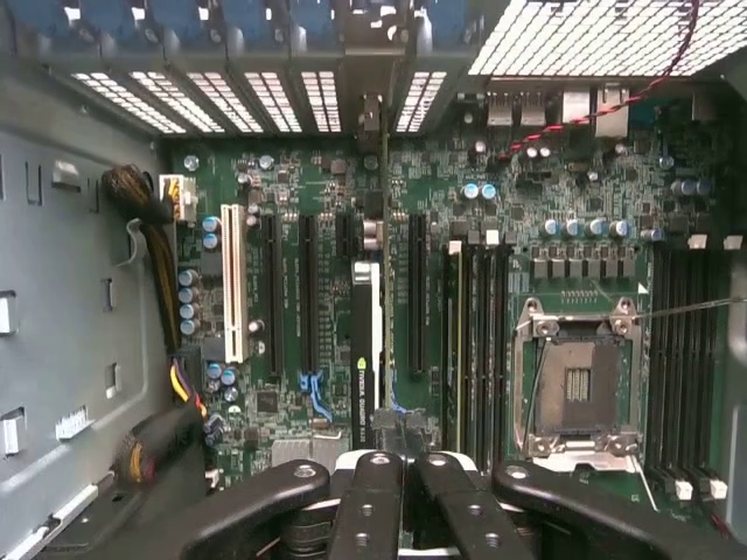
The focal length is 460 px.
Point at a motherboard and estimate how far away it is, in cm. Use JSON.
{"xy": [458, 282], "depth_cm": 24.1}
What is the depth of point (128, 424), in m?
0.217
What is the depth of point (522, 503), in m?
0.096
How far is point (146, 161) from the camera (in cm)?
24.0
